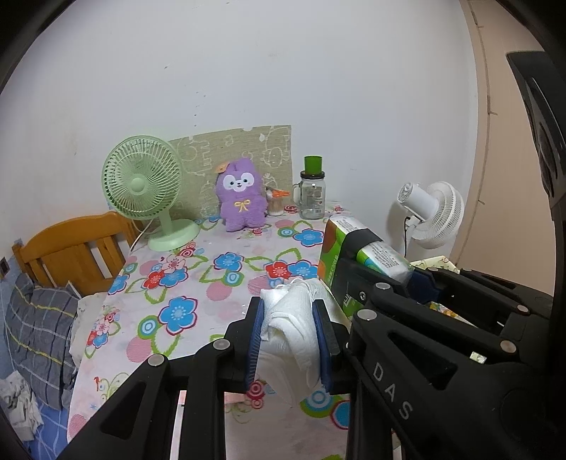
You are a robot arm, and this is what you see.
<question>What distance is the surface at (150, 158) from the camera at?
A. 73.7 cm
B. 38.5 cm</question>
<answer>B</answer>
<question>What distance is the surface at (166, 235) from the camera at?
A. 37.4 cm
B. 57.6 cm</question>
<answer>B</answer>
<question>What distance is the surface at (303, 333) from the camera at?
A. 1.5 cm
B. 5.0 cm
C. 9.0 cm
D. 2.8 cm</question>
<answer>C</answer>
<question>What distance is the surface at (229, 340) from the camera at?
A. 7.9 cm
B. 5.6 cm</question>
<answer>A</answer>
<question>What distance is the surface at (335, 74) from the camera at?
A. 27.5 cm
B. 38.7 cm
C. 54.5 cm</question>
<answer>C</answer>
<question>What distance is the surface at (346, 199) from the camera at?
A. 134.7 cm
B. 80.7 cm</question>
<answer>B</answer>
